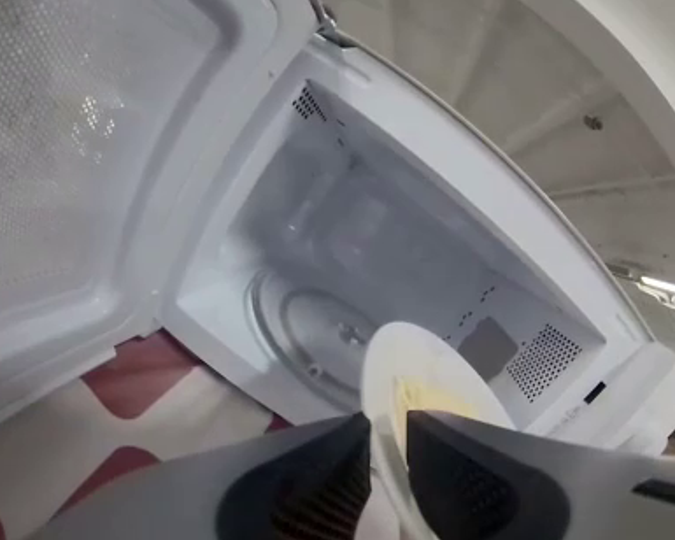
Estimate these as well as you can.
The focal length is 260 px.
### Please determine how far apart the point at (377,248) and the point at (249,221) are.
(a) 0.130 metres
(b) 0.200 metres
(b)

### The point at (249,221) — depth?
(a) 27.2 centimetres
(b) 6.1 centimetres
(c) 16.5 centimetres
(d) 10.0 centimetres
(a)

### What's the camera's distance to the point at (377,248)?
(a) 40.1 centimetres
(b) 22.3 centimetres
(a)

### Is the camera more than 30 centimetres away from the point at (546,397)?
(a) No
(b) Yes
(a)

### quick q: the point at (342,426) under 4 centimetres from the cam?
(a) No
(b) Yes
(a)

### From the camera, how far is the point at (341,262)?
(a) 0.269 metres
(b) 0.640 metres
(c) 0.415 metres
(c)

